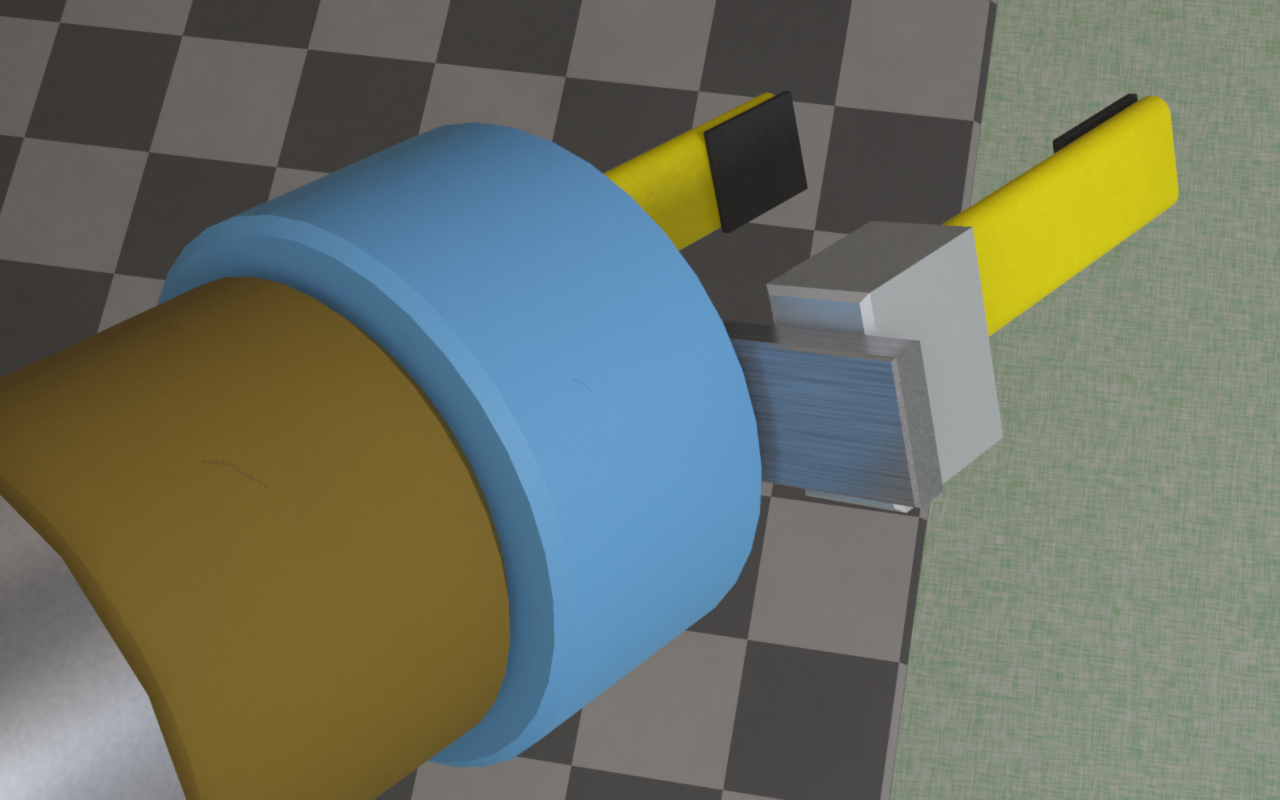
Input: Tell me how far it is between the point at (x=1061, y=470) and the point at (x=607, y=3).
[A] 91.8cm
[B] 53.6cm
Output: A
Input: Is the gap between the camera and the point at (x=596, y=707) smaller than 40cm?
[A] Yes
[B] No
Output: B
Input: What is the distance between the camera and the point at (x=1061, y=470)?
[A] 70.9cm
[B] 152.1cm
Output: B
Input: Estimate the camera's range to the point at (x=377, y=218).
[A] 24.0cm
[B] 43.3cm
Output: A
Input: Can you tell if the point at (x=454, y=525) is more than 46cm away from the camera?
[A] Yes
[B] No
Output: B
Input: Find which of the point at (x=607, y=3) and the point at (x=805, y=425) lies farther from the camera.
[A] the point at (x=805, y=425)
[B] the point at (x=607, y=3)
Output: B
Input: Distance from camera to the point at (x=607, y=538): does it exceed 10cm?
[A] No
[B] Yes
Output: B
